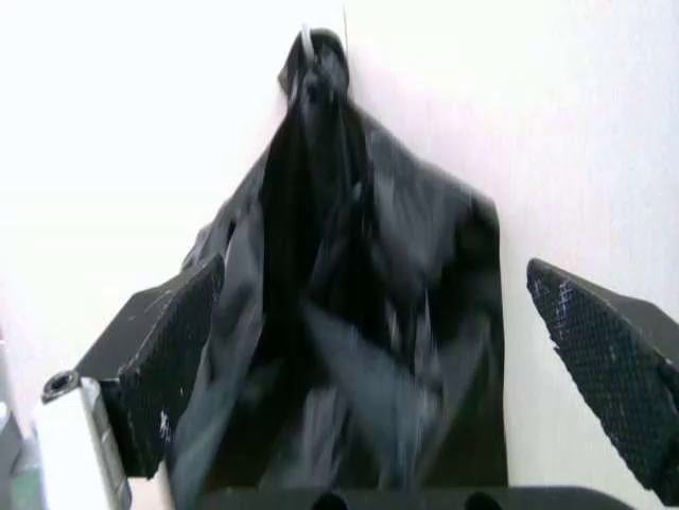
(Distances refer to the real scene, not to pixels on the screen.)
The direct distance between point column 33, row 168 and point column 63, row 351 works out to 19.0cm.
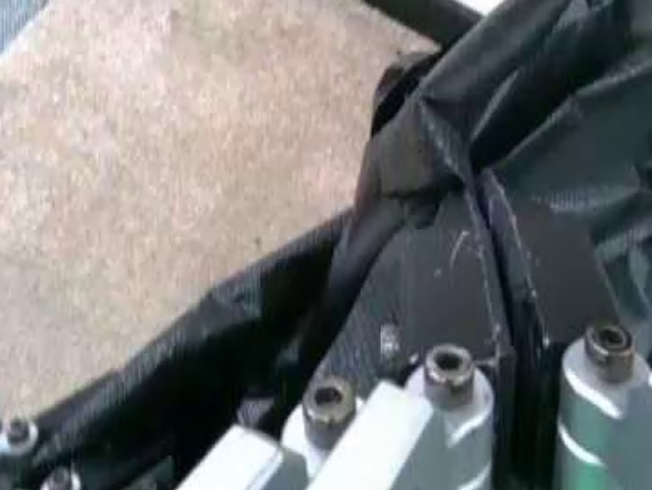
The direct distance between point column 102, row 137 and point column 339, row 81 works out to 22.4cm.
